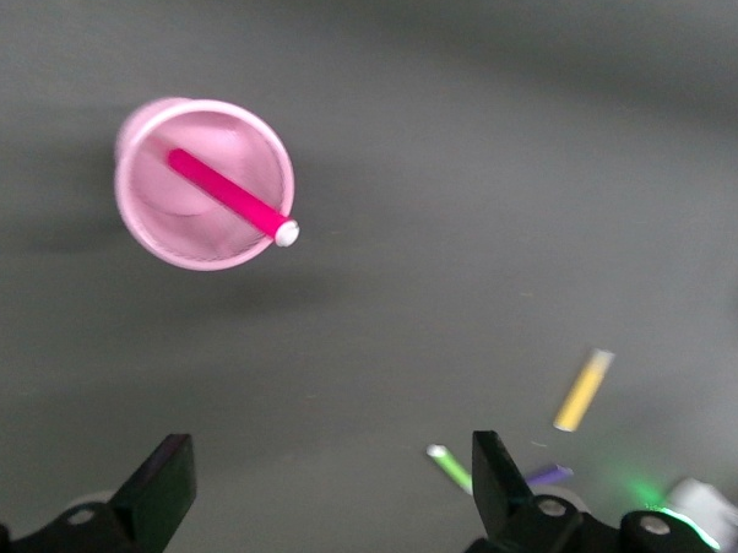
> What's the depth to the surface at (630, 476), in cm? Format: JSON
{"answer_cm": 86.5}
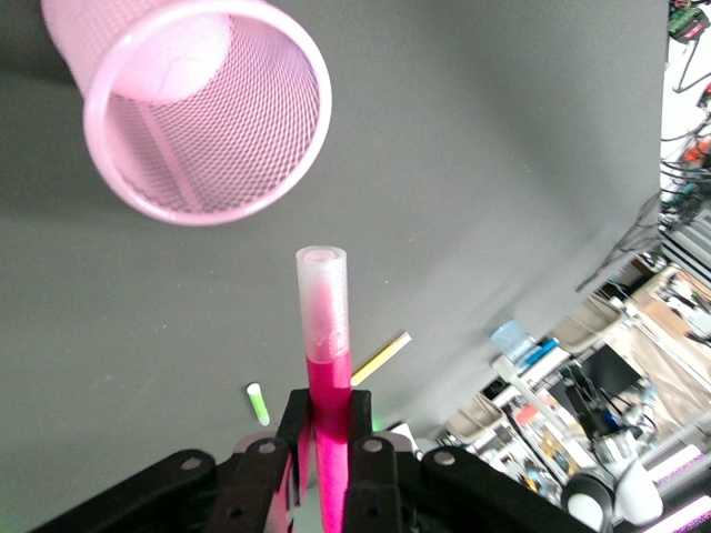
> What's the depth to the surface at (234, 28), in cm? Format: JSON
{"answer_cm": 21.9}
